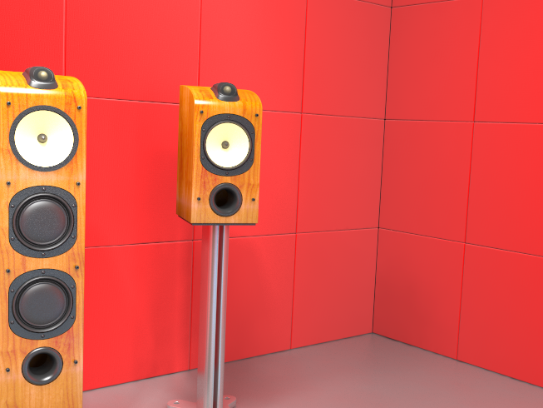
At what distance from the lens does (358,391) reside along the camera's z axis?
2.65 m

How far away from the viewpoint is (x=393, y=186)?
131 inches

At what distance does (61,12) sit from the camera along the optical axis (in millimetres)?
2399

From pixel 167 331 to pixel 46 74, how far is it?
1.20 metres

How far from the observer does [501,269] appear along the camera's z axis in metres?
2.87

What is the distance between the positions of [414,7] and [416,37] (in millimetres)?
131

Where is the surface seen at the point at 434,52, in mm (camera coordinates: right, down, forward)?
(695, -648, 3114)

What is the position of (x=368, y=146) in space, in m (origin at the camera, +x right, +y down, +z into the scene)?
(0.44, -0.26, 3.30)

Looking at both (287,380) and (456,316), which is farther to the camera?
(456,316)

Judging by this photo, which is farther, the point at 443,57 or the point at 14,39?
the point at 443,57

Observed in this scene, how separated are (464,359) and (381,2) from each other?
1.59 meters

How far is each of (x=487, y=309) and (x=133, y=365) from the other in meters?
1.40

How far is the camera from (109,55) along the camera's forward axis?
98.9 inches

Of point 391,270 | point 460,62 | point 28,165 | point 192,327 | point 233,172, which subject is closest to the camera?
point 28,165

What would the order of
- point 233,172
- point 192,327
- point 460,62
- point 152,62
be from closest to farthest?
point 233,172 → point 152,62 → point 192,327 → point 460,62

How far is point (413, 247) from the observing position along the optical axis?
3232 mm

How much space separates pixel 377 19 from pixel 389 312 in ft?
4.34

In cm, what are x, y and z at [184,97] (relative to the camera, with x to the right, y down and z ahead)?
(-26, -32, 227)

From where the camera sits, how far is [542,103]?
8.89ft

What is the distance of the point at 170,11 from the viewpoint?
2.63 meters

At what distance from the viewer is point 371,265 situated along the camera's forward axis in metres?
3.40

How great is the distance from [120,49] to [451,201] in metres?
1.46

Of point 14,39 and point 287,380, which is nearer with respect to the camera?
point 14,39
